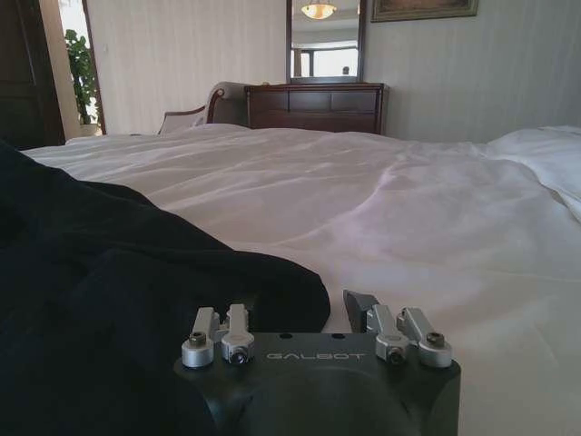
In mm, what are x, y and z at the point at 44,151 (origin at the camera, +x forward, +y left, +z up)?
(801, 552, 158)

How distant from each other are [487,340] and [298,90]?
9.559 ft

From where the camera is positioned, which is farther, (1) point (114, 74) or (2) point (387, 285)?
(1) point (114, 74)

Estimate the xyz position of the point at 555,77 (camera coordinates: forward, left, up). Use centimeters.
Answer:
(265.7, -202.2, 107.7)

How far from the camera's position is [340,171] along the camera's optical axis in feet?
2.10

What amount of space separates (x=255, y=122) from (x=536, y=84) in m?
2.22

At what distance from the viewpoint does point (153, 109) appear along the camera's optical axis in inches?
154.55

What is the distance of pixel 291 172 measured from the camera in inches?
23.28

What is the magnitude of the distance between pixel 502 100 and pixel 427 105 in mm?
563

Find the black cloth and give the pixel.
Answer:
(109, 301)

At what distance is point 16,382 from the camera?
0.15 metres

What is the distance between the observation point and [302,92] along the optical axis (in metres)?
2.86

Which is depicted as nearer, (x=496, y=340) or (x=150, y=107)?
(x=496, y=340)

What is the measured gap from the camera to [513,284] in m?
0.22

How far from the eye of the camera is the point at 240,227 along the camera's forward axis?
1.198ft

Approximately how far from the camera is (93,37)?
392.7 cm

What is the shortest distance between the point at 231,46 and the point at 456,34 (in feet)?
6.55

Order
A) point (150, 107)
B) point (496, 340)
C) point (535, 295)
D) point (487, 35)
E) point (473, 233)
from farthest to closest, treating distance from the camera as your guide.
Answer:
point (150, 107)
point (487, 35)
point (473, 233)
point (535, 295)
point (496, 340)
